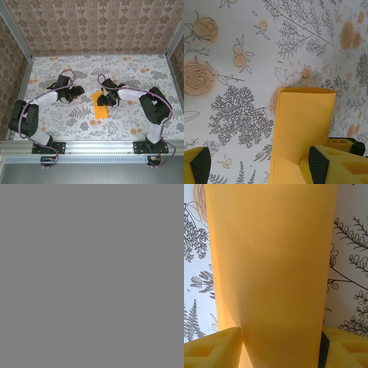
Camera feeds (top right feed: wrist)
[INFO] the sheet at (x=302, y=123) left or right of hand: right
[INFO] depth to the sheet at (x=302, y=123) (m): 0.195
